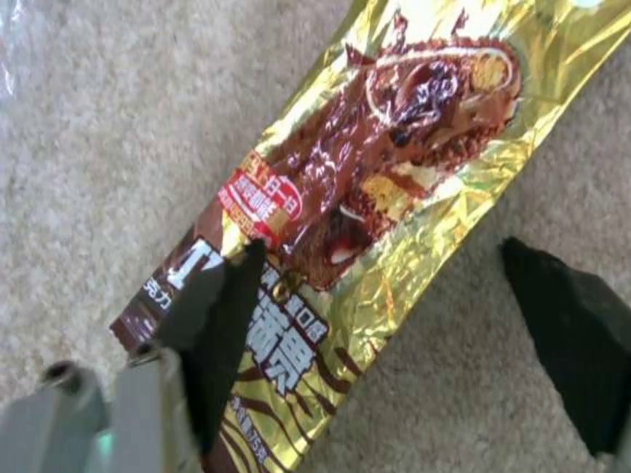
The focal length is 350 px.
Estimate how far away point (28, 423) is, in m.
0.064
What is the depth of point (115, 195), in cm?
13.1
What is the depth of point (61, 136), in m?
0.135
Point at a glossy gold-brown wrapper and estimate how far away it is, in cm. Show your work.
Location: (428, 102)
Edge pixels: (274, 122), (448, 256)
Span in the image = sqrt((448 - 274)^2 + (256 - 122)^2) = 220 px
Actual span ≈ 6.6 cm
Depth = focal length * actual span / span in the image = 350 * 6.6 / 220 = 10.5 cm
